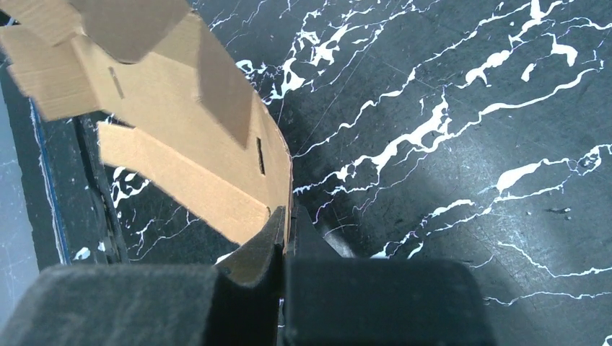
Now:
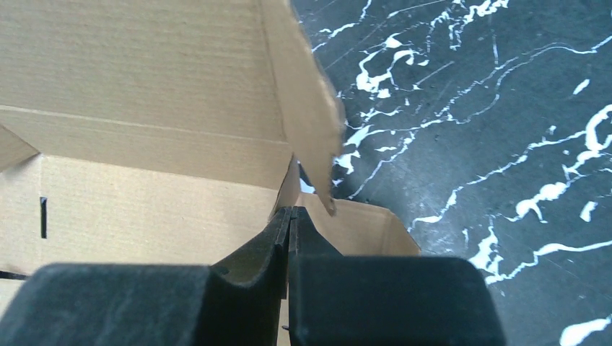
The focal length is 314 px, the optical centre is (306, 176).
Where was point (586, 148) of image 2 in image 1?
[530, 18]
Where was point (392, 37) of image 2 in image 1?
out of view
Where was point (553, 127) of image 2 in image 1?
[500, 4]
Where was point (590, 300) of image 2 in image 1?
[525, 149]
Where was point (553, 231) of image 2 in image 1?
[497, 93]
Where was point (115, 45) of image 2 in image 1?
out of view
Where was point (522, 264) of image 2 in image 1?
[468, 123]
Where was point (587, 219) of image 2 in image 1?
[527, 79]
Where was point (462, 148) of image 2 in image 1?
[422, 32]
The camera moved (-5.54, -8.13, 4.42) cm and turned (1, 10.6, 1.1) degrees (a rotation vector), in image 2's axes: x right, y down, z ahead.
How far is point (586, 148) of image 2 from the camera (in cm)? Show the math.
Match in image 1: (530, 18)
Lens distortion: small
With the camera's turn undone = (530, 18) rotated by (-1, -10.6, -1.1) degrees = (448, 37)
Shift in x = 448 - 586 = -138 px
Pixels from centre = 448 - 306 = 142 px
Depth = (focal length * move right - pixels from centre * move ahead) / shift = (314 * (-5.54) - 142 * 4.42) / (-138) = (-1739.56 - 627.64) / (-138) = -2367.2 / (-138) = 17.2 cm
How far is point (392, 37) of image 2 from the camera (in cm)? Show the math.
Match in image 1: out of view, so can't triangulate
Depth by eye ≈ 20.2 cm
